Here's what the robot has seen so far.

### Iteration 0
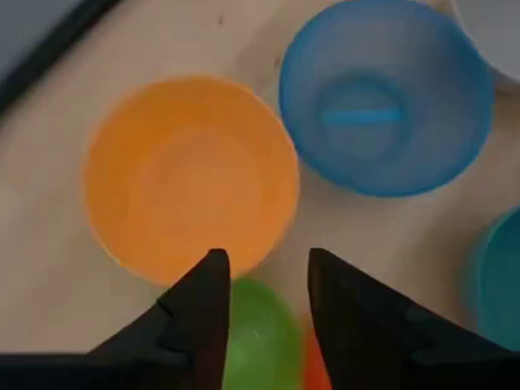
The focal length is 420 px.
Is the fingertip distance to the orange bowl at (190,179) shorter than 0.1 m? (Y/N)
N

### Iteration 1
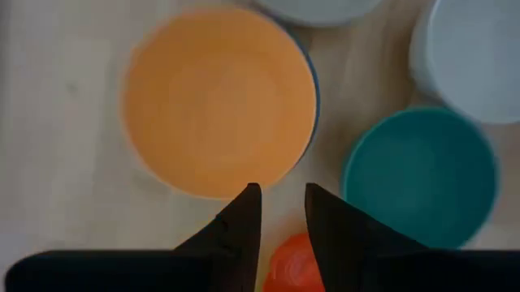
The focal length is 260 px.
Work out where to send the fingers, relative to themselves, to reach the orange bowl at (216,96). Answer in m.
0.061 to the left, 0.010 up, 0.196 forward
